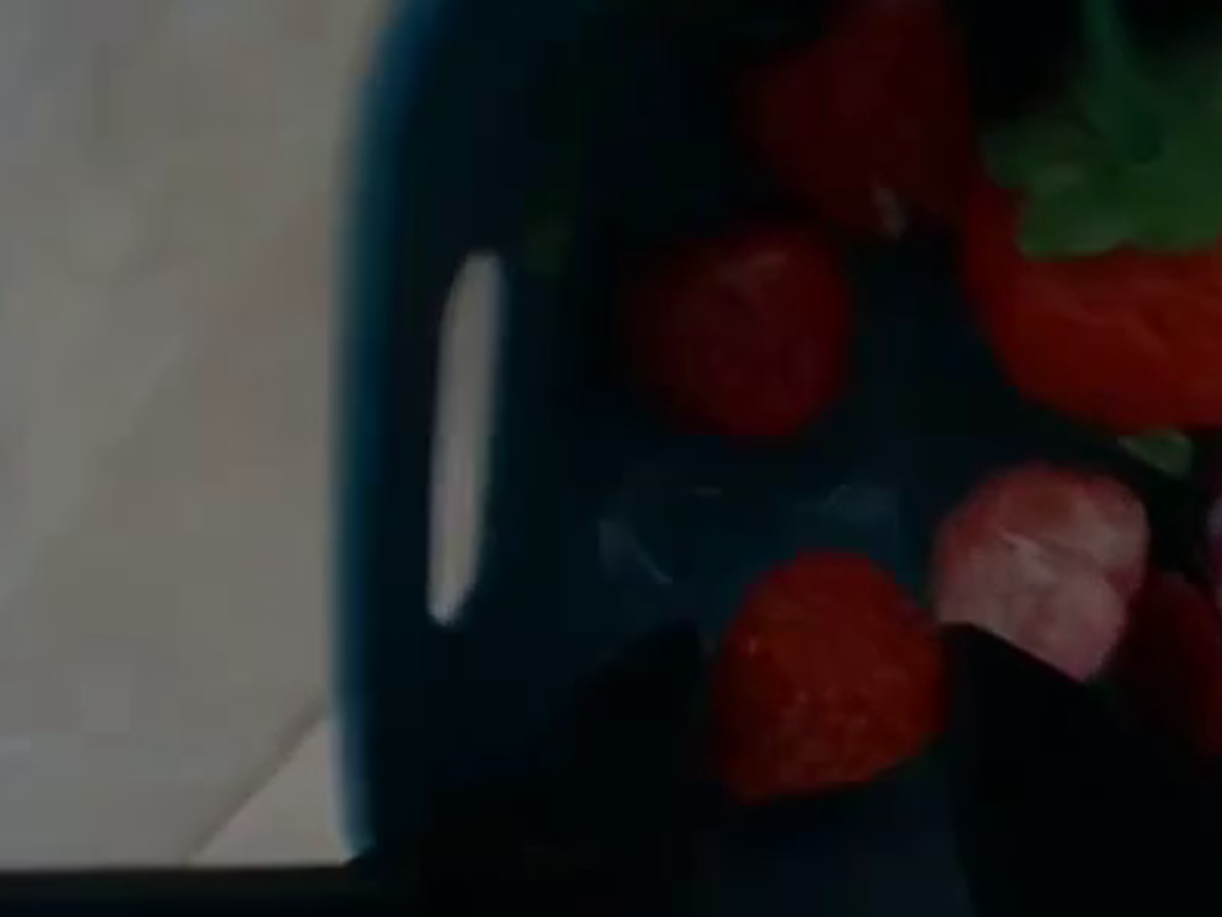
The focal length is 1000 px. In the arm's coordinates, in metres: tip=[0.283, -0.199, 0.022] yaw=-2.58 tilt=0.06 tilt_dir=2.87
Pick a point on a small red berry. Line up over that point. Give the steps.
Small red berry: pixel (822, 668)
Going straight down, the gripper lands at: (821, 680)
Gap right in the picture ≈ -0.002 m
Gap up in the picture ≈ 0.007 m
Picture right, in the arm's axes = (cos(yaw), sin(yaw)) = (cos(-2.58), sin(-2.58)) = (-0.846, -0.533)
Picture up, in the arm's axes = (-sin(yaw), cos(yaw)) = (0.533, -0.846)
Move = gap right · picture right + gap up · picture up = -0.002 · (-0.846, -0.533) + 0.007 · (0.533, -0.846) = (0.005, -0.005) m
Target = tip + move = (0.283, -0.199) + (0.005, -0.005) = (0.288, -0.204) m
Distance to move = √(0.005² + (-0.005)²) = 0.007 m
Already lined up (within 0.02 m)? 0.007 < 0.02, so yes
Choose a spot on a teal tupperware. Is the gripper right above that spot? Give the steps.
Teal tupperware: pixel (430, 406)
Going straight down, the gripper lands at: (821, 680)
Gap right in the picture ≈ -0.033 m
Gap up in the picture ≈ 0.037 m
Picture right, in the arm's axes = (cos(yaw), sin(yaw)) = (cos(-2.58), sin(-2.58)) = (-0.846, -0.533)
Picture up, in the arm's axes = (-sin(yaw), cos(yaw)) = (0.533, -0.846)
Move = gap right · picture right + gap up · picture up = -0.033 · (-0.846, -0.533) + 0.037 · (0.533, -0.846) = (0.048, -0.014) m
Target = tip + move = (0.283, -0.199) + (0.048, -0.014) = (0.331, -0.213) m
Distance to move = √(0.048² + (-0.014)²) = 0.050 m
Lined up (within 0.02 m)? 0.050 ≥ 0.02, so no
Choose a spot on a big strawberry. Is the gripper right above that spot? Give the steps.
Big strawberry: pixel (1171, 205)
Going straight down, the gripper lands at: (821, 680)
Gap right in the picture ≈ 0.025 m
Gap up in the picture ≈ 0.051 m
Picture right, in the arm's axes = (cos(yaw), sin(yaw)) = (cos(-2.58), sin(-2.58)) = (-0.846, -0.533)
Picture up, in the arm's axes = (-sin(yaw), cos(yaw)) = (0.533, -0.846)
Move = gap right · picture right + gap up · picture up = 0.025 · (-0.846, -0.533) + 0.051 · (0.533, -0.846) = (0.006, -0.056) m
Target = tip + move = (0.283, -0.199) + (0.006, -0.056) = (0.289, -0.255) m
Distance to move = √(0.006² + (-0.056)²) = 0.056 m
Lined up (within 0.02 m)? 0.056 ≥ 0.02, so no
